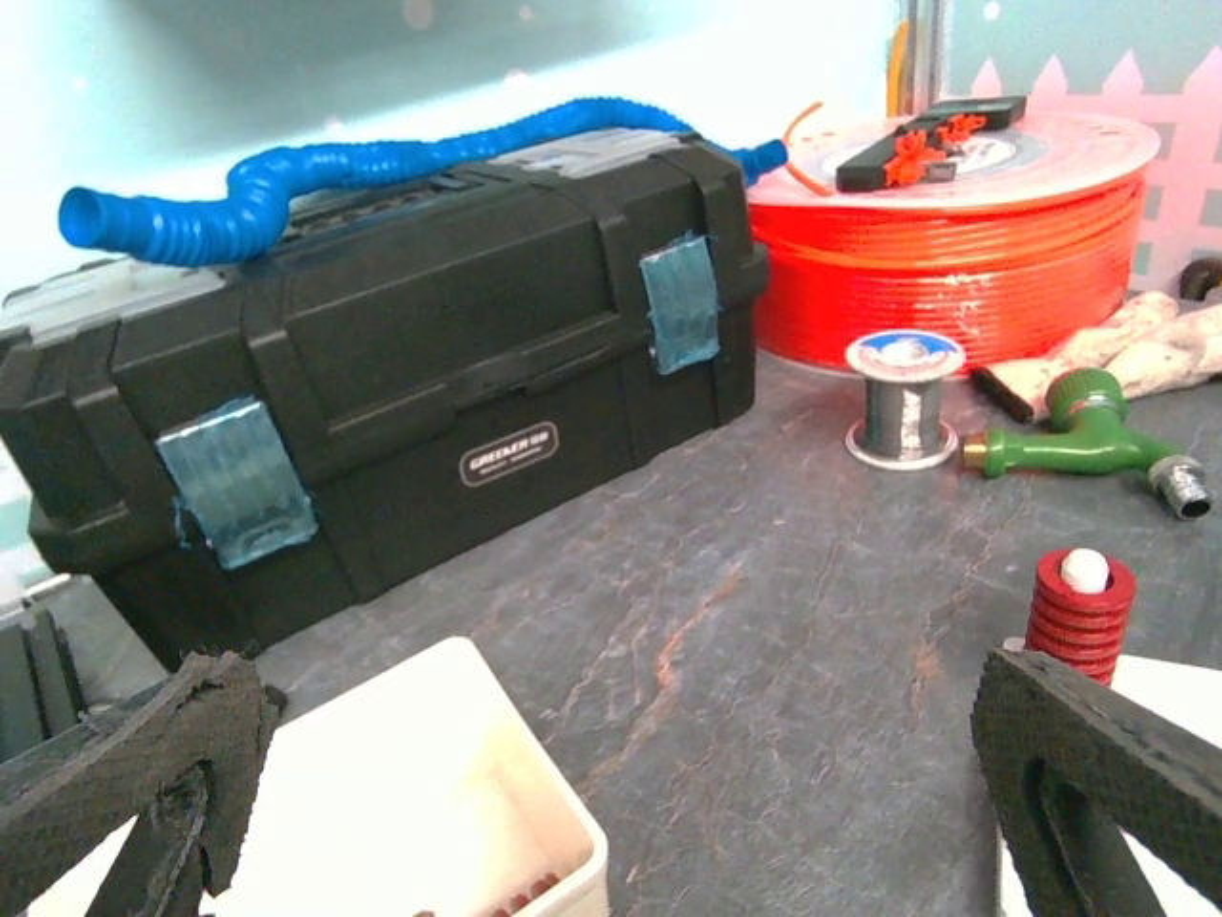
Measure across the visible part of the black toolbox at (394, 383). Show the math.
True size ≈ 23.8 cm
Edge pixels: (340, 197), (445, 559)
Size in pixels = √((445 - 340)² + (559 - 197)²) = 377 px
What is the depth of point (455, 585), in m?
0.428
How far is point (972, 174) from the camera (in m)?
0.521
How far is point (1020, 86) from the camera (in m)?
0.705
